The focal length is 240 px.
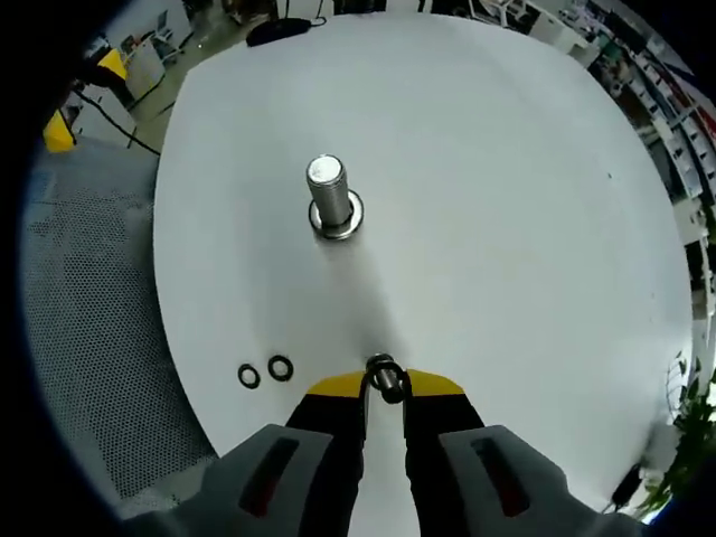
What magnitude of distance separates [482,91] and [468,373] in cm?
31.4

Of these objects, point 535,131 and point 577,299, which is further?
point 535,131

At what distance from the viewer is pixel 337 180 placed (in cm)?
10.1

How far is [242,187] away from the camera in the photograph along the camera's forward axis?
0.168 m

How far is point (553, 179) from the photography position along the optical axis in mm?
193

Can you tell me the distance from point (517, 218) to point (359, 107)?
0.588 feet

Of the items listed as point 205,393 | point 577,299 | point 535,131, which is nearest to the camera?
point 205,393

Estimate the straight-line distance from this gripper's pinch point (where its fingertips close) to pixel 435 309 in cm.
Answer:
5.2

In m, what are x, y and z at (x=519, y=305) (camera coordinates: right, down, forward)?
(0.116, 0.030, 0.164)

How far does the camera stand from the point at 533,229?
17.8cm

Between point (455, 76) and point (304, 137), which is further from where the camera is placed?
point (455, 76)

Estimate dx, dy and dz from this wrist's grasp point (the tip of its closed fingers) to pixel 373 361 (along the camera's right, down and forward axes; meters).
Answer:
(-0.013, 0.006, 0.020)

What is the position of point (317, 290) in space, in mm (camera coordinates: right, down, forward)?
(-39, 15, 157)

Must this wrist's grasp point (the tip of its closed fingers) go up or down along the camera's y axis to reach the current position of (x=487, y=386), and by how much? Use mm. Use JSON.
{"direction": "down", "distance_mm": 35}

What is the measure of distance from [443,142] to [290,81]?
19.1 centimetres

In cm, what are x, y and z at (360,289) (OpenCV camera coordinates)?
(-1.0, 1.4, 15.9)

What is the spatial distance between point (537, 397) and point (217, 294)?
0.918ft

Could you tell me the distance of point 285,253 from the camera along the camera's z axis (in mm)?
160

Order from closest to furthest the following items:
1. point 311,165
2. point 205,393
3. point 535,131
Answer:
point 311,165, point 205,393, point 535,131

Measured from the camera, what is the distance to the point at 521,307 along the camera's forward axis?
164 mm

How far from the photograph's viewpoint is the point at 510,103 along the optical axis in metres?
0.214

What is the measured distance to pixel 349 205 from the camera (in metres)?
0.137

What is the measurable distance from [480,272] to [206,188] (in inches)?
9.64

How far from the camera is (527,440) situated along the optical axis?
14.1cm

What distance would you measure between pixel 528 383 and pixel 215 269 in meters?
0.271

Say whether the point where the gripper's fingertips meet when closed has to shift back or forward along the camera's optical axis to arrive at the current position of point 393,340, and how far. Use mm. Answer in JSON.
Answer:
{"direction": "forward", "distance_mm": 26}

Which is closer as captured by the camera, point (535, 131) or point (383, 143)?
point (383, 143)
